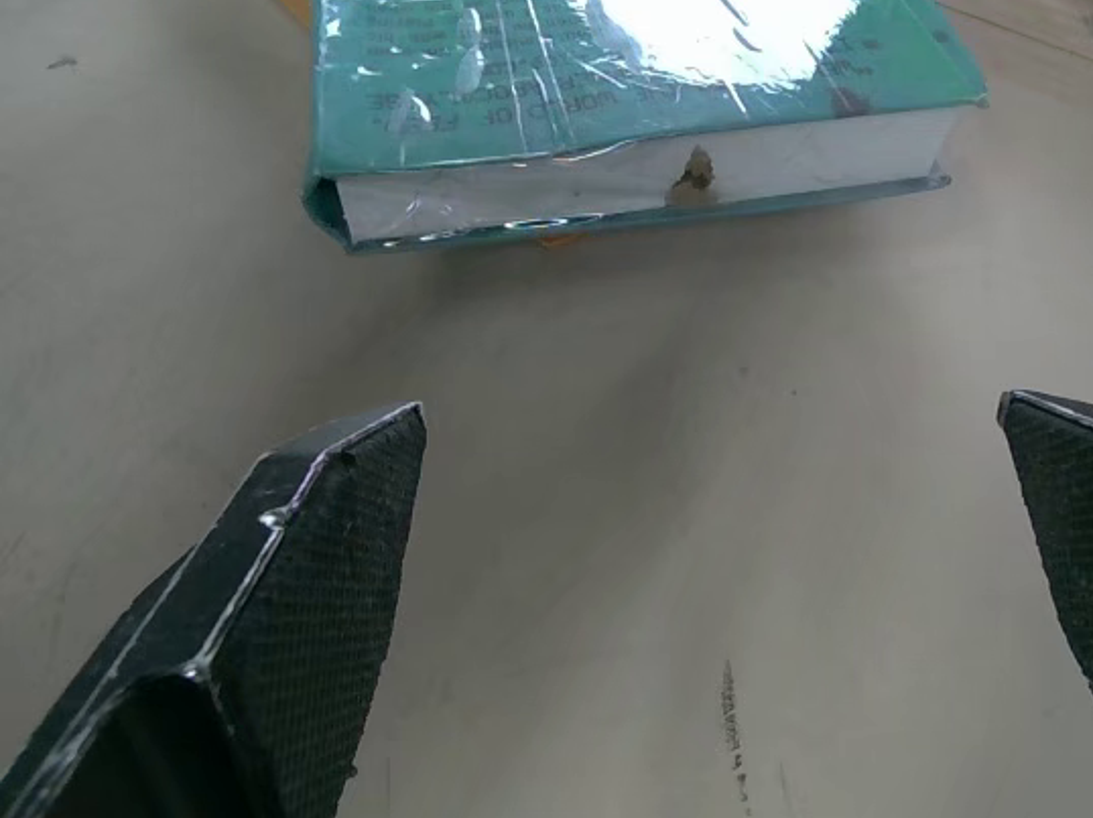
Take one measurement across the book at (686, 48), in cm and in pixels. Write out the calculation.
True span ≈ 15.6 cm
Edge pixels: (315, 48), (963, 48)
Span in the image = 963 - 315 = 648 px
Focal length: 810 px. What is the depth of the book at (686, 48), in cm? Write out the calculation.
Depth = focal length * true span / span in the image = 810 * 15.6 / 648 = 19.5 cm
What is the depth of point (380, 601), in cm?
8.5
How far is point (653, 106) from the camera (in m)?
0.177
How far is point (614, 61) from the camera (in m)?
0.185
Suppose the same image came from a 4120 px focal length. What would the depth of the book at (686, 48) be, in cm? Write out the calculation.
Depth = focal length * true span / span in the image = 4120 * 15.6 / 648 = 99.2 cm
